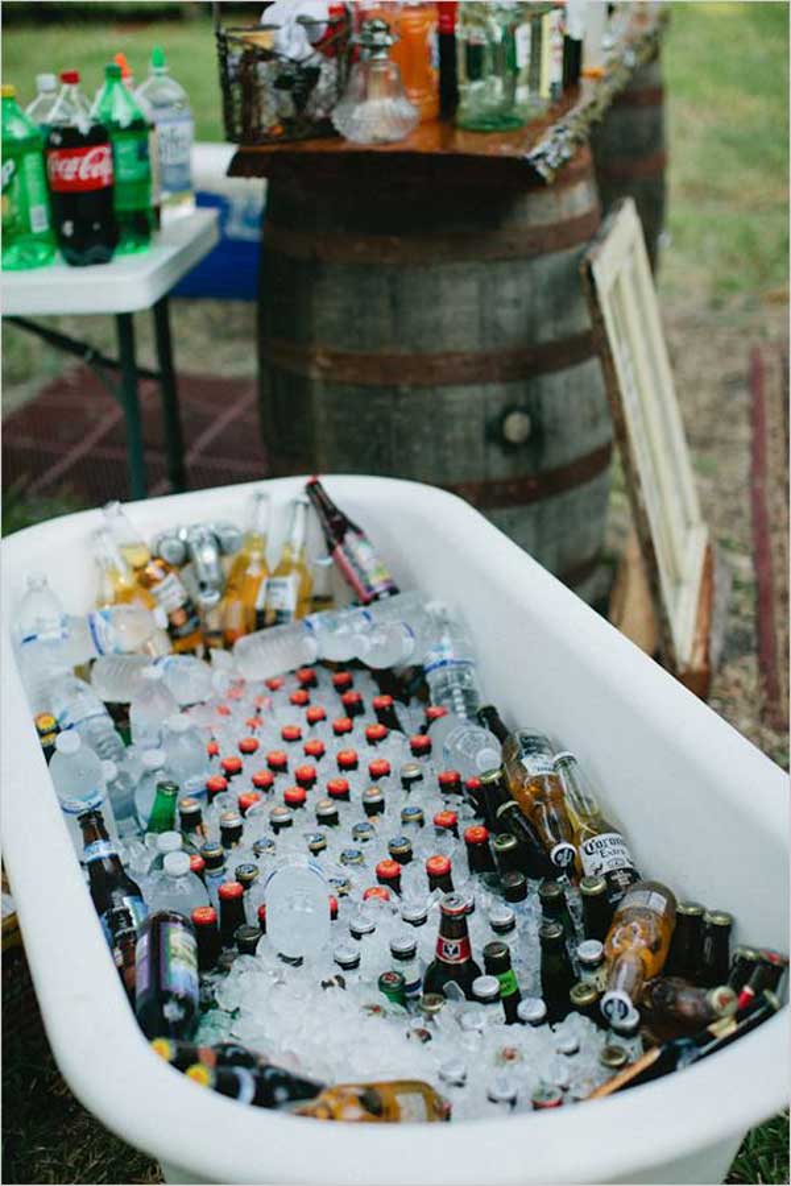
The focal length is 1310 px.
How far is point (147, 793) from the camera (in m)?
2.10
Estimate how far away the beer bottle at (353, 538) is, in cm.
256.6
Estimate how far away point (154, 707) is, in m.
2.31
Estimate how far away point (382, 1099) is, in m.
1.38
